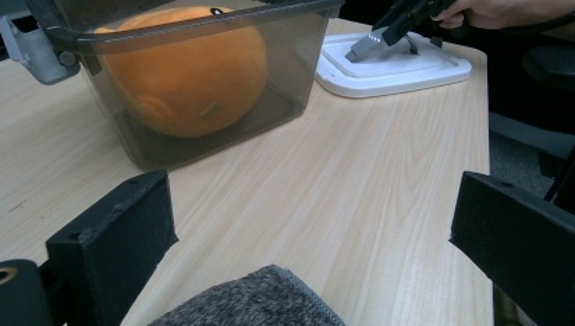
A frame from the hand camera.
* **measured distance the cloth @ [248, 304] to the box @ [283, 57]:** 8 in.
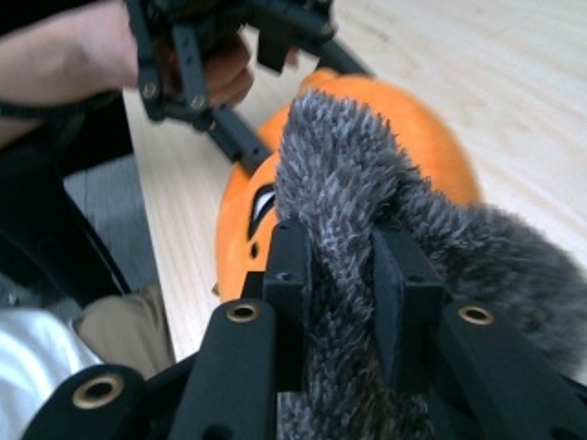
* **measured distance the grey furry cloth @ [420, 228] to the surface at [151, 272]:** 50 in.
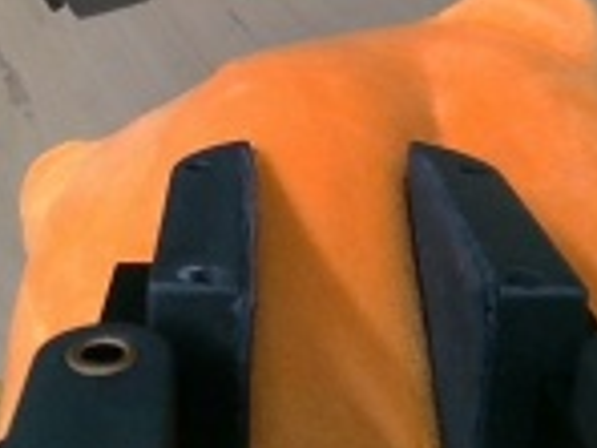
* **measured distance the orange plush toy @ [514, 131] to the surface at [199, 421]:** 2 in.
